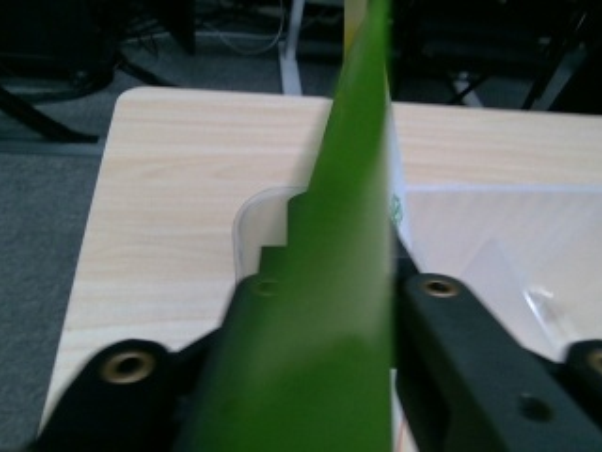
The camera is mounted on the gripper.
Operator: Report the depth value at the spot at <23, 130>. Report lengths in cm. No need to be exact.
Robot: approximately 115 cm
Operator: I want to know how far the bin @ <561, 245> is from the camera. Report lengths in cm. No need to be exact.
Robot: approximately 25 cm
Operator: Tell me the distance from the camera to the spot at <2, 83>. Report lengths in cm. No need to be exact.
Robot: approximately 121 cm
